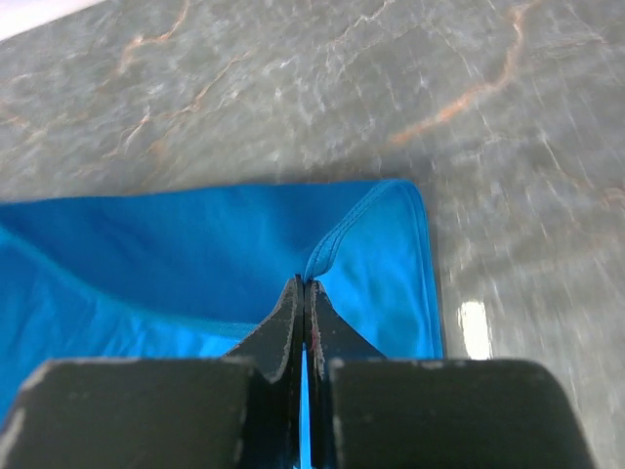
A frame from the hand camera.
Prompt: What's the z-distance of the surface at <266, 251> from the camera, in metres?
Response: Estimated at 0.270 m.

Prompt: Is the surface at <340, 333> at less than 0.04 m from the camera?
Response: no

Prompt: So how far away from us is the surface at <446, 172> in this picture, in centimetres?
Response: Approximately 24.2 cm.

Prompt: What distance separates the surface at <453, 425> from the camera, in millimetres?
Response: It's roughly 31 mm from the lens.

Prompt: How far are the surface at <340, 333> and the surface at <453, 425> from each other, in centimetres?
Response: Best guess: 6.1 cm.

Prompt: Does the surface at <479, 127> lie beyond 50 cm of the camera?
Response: no

